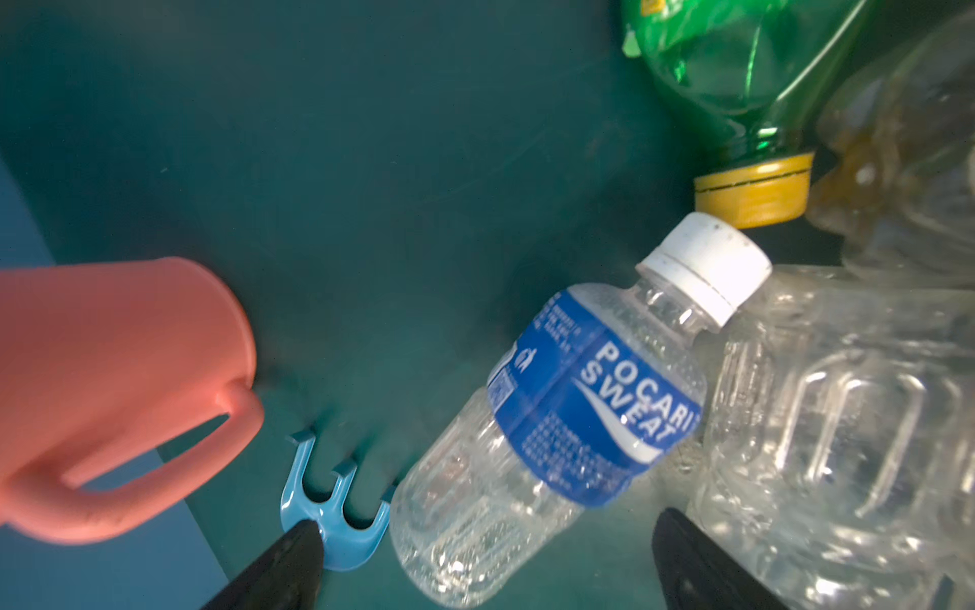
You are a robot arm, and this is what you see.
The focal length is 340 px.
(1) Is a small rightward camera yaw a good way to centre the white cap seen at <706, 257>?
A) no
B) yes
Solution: B
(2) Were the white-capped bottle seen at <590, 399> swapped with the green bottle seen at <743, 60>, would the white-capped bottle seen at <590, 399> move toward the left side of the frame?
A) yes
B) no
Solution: B
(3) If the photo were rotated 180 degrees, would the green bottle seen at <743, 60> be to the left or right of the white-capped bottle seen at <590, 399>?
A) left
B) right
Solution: A
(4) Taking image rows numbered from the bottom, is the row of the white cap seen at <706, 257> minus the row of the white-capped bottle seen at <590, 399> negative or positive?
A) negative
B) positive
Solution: B
